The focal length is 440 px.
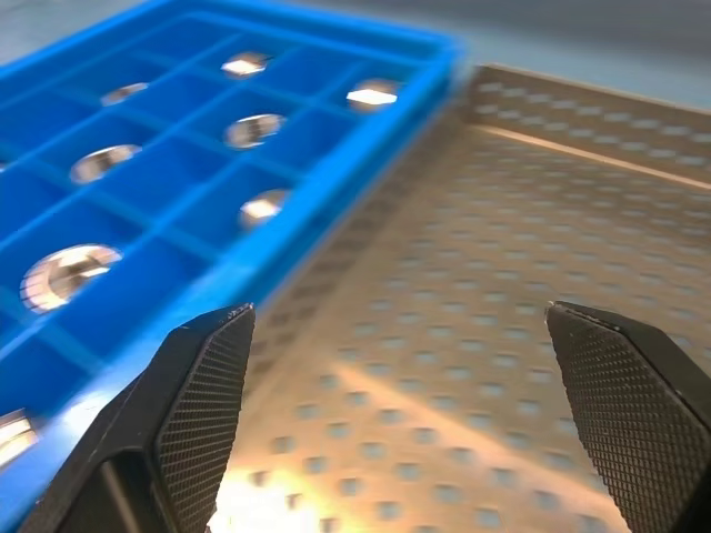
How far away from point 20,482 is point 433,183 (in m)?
0.22

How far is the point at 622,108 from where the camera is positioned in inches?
10.04

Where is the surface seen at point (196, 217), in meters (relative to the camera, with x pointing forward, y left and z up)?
(0.208, 0.072, 0.023)

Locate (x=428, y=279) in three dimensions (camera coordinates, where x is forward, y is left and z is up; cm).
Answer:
(21.6, -3.9, -0.7)

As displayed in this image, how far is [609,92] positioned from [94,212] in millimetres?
291

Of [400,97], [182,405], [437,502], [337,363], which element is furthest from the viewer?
[400,97]

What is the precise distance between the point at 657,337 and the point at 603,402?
15 millimetres

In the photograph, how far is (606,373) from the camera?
0.08m

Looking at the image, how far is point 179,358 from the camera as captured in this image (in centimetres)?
7.1

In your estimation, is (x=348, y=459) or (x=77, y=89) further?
(x=77, y=89)

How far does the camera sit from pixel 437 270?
220 millimetres

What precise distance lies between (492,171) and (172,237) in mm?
185

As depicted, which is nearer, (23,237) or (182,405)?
(182,405)

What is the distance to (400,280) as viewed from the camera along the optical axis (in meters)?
0.21

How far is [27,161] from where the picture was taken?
0.23m

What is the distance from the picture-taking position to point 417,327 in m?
0.20

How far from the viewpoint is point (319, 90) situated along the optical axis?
0.988 feet

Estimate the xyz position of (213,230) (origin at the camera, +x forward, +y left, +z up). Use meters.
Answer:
(0.219, 0.067, 0.017)

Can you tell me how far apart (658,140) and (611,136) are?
0.02 metres

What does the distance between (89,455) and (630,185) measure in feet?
0.96

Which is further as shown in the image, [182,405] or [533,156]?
[533,156]

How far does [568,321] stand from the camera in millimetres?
95

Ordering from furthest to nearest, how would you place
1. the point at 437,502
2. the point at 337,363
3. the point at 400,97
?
the point at 400,97
the point at 337,363
the point at 437,502
